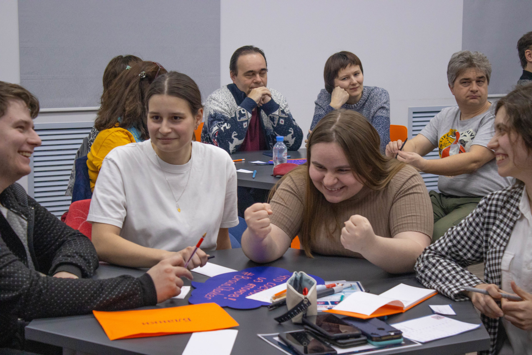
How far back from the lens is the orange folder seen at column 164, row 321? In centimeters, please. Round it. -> 167 centimeters.
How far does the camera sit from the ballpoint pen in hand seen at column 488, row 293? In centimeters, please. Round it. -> 181 centimeters.
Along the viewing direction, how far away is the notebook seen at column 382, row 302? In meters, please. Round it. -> 1.73 meters.
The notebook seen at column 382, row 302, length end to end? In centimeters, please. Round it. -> 27 centimeters.
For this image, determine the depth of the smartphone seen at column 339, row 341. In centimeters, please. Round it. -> 156 centimeters.
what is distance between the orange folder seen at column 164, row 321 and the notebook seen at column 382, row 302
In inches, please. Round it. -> 20 inches.
